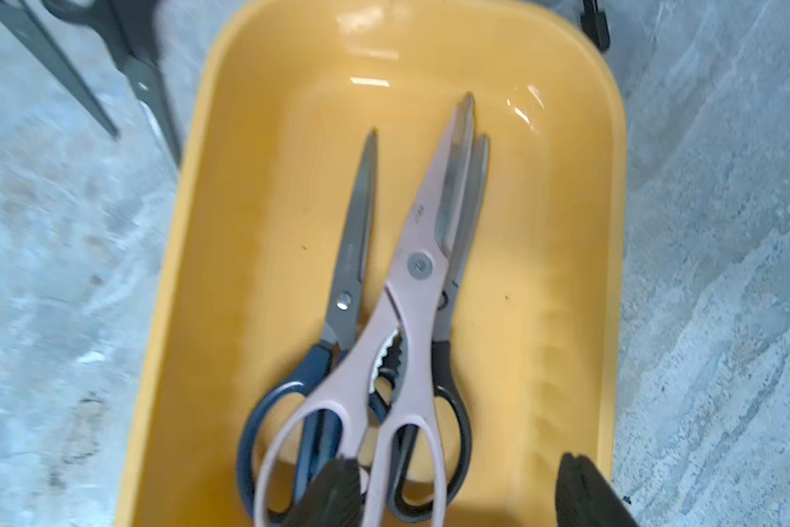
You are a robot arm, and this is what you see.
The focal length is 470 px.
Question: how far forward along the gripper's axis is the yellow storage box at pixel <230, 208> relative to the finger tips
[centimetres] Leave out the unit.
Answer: 11.0

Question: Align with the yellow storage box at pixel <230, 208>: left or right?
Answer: left

